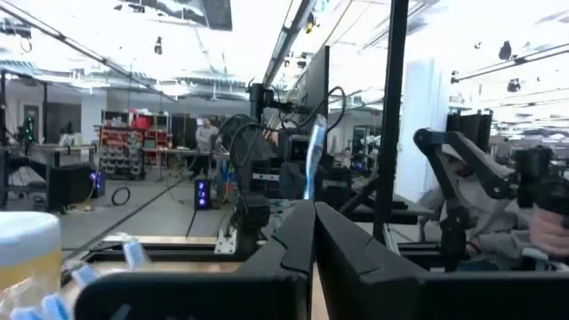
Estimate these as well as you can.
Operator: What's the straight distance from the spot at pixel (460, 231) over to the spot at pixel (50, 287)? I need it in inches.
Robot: 34.7 in
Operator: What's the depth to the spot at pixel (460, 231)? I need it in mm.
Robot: 794 mm
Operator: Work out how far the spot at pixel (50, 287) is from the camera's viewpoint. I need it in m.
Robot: 0.292 m
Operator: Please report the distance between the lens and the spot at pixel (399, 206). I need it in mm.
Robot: 1108 mm
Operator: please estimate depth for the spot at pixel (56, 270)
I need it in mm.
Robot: 300 mm
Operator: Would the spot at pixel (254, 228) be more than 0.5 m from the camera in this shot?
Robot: yes
